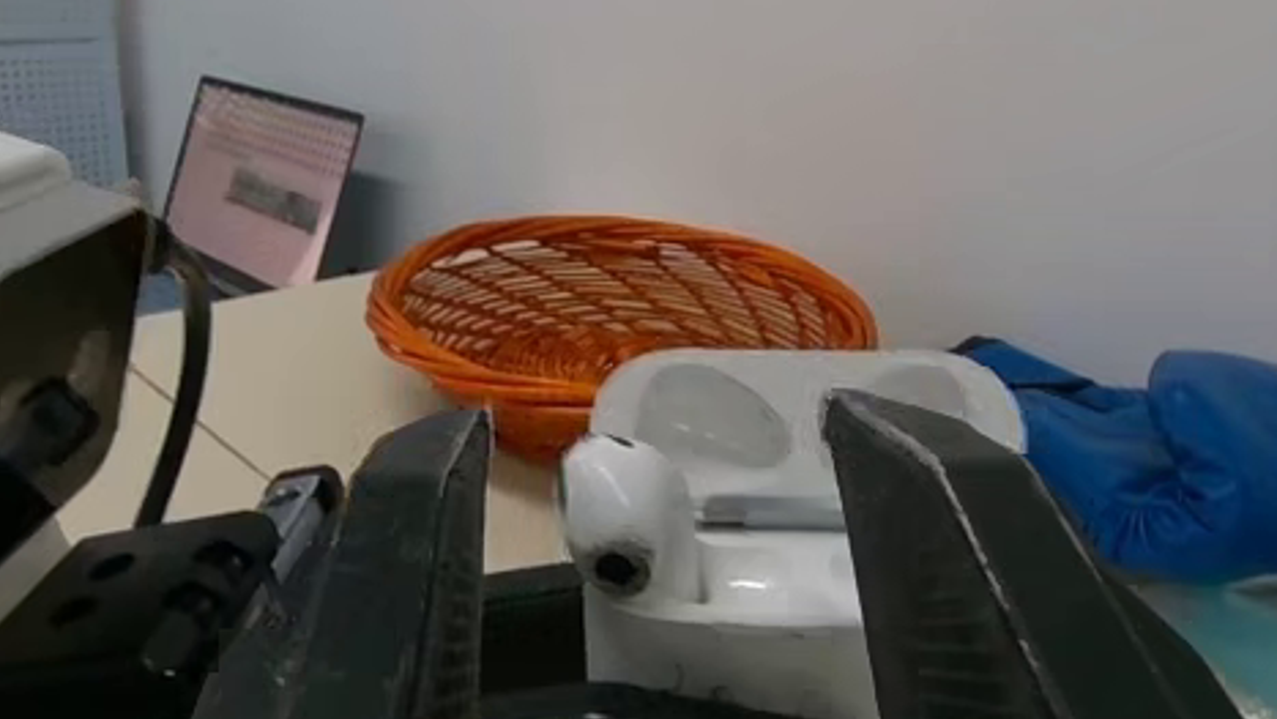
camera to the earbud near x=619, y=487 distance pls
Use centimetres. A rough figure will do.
12 cm
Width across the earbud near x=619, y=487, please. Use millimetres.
15 mm
